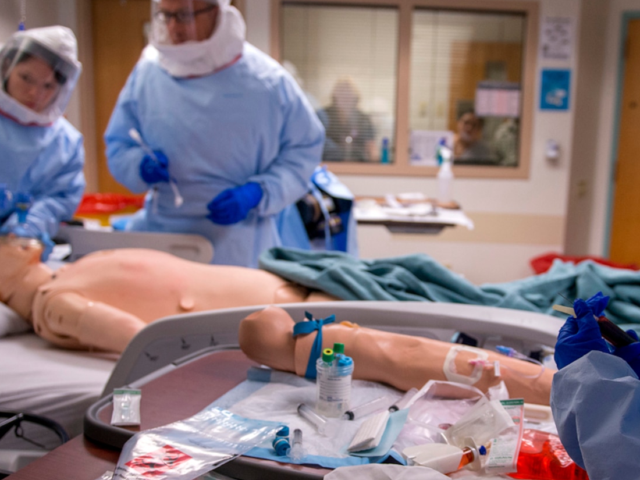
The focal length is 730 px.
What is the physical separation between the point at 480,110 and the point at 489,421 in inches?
187

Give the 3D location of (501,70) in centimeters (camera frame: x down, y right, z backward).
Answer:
(-132, 142, -564)

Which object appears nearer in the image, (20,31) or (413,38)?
(20,31)

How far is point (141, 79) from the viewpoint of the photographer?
3.22 meters

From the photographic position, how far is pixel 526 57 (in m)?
5.47

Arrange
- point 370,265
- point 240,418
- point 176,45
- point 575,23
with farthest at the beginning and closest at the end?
point 575,23, point 176,45, point 370,265, point 240,418

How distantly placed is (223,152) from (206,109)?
0.59 ft

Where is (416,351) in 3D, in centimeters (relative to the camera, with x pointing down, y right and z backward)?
(23, 20, -148)

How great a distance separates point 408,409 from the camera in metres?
1.30

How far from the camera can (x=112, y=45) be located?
561 centimetres

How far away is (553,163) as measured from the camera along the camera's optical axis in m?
5.53

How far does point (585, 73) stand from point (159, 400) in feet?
16.3

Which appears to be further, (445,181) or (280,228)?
(445,181)

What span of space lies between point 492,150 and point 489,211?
1.60ft

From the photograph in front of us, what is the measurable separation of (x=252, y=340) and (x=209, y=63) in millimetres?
1732

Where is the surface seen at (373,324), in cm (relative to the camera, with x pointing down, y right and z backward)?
(21, 13, -179)

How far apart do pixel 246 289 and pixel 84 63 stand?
3.85 metres

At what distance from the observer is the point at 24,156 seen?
10.0ft

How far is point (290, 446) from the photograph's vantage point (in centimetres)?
118

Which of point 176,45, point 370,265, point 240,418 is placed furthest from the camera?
point 176,45

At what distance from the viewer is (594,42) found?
550 centimetres

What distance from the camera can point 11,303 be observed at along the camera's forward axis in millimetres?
2654

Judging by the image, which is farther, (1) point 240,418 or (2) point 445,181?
(2) point 445,181
